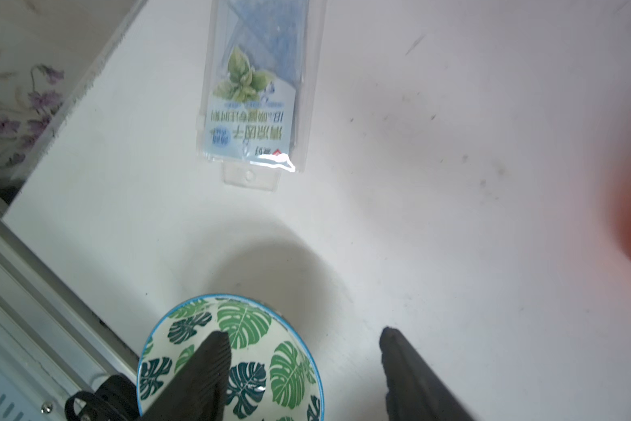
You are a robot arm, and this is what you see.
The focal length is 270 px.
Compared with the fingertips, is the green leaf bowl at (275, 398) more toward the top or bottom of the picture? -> Bottom.
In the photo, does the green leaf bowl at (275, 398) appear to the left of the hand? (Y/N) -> Y.
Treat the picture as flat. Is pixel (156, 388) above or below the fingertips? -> Below.
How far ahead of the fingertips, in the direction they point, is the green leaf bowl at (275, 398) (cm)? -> 5.7 centimeters.
